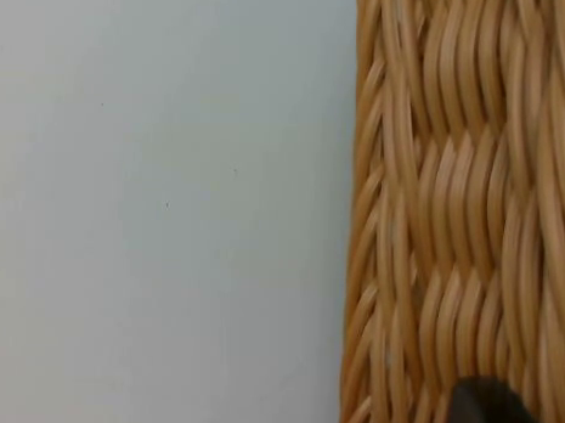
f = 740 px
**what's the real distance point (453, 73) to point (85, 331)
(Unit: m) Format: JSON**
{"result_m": 0.163}

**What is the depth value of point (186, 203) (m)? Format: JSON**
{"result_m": 0.267}

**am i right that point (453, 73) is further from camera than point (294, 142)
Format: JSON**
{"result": false}

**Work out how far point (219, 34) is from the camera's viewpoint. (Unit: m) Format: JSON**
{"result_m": 0.279}

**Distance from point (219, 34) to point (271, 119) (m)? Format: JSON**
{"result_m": 0.038}

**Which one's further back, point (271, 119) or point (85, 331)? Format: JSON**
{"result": "point (271, 119)"}

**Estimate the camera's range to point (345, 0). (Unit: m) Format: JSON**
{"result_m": 0.312}

